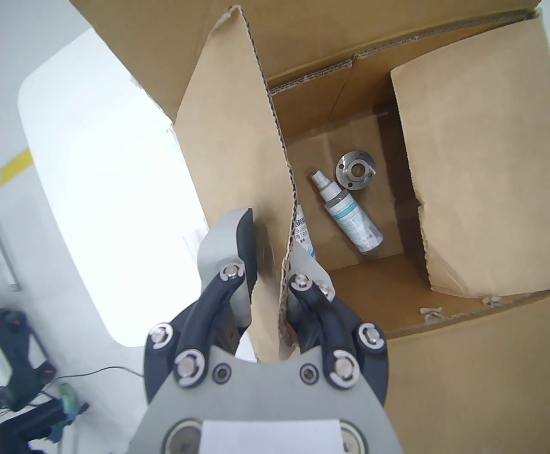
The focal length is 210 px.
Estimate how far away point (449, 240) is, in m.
0.175
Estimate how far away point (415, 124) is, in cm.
16.7
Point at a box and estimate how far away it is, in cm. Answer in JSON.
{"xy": [455, 199], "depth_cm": 16.7}
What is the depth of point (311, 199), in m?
0.300
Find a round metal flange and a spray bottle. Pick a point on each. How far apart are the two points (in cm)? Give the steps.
Round metal flange: at (355, 170), depth ≈ 26.6 cm
Spray bottle: at (342, 207), depth ≈ 25.5 cm
Difference in the image plane ≈ 5.4 cm
Depth difference = 26.6 - 25.5 = 1.1 cm
Distance = √(difference in the image plane² + depth difference²) = √(5.4² + 1.1²) = 5.5 cm
